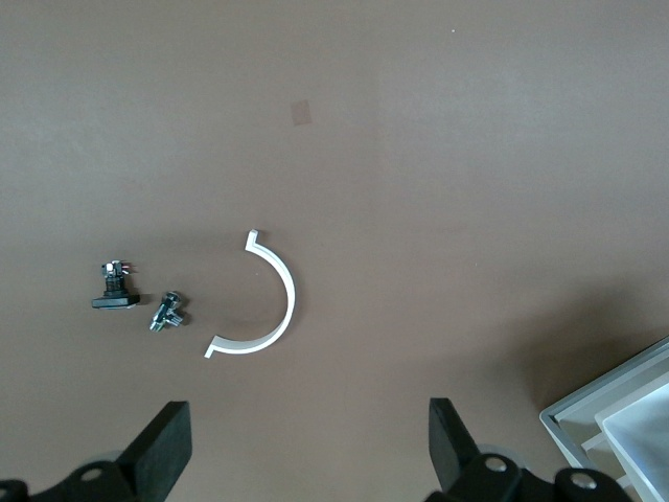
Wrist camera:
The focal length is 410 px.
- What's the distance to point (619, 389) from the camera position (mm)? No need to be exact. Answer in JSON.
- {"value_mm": 597}
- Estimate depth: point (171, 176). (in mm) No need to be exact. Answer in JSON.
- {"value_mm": 540}
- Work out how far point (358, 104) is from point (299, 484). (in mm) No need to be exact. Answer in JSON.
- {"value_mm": 584}
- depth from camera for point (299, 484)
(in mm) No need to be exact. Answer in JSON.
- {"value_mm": 647}
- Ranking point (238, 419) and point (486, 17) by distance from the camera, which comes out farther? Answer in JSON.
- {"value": "point (238, 419)"}
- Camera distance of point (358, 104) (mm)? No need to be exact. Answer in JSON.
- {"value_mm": 523}
